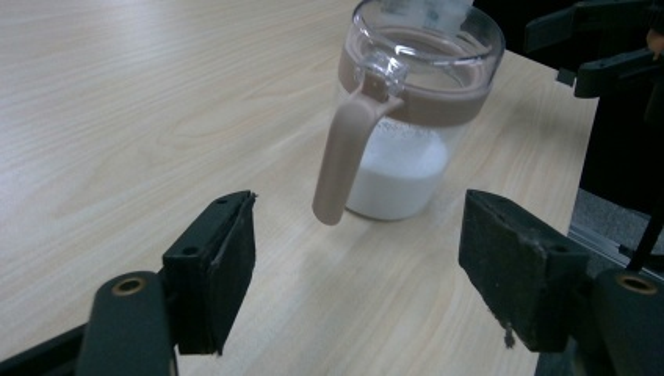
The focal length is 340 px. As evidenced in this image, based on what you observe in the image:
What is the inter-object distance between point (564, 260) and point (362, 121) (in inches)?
3.66

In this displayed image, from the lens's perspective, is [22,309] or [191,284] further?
[22,309]

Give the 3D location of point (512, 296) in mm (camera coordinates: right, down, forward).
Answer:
(41, 25, 77)

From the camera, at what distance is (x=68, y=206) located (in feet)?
0.62

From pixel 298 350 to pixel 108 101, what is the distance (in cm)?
23.0

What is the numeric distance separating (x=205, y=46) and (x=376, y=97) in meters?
0.26

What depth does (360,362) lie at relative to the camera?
0.519 feet

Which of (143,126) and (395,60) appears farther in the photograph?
(143,126)

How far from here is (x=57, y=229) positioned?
0.18 m

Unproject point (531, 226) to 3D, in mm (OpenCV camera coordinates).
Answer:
(45, 9, 77)

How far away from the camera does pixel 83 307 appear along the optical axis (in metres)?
0.15

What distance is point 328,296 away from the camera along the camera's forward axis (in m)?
0.18

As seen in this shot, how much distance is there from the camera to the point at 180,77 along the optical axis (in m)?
0.29

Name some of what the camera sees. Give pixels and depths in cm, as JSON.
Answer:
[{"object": "brown handle", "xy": [345, 157], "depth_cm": 15.2}]

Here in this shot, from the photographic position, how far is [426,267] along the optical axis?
0.20 meters

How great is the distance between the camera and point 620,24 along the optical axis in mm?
264

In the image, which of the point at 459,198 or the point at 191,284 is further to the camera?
the point at 459,198
